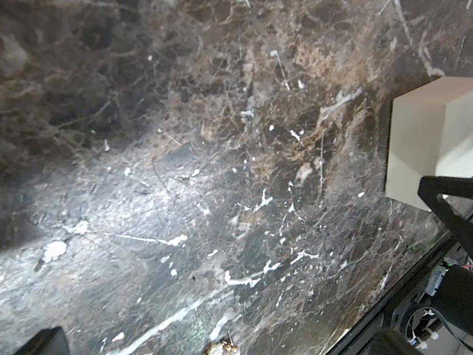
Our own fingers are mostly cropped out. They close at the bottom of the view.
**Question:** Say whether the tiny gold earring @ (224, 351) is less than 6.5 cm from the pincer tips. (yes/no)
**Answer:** No

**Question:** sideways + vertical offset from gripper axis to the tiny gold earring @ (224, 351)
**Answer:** 0.5 cm right, 10.0 cm down

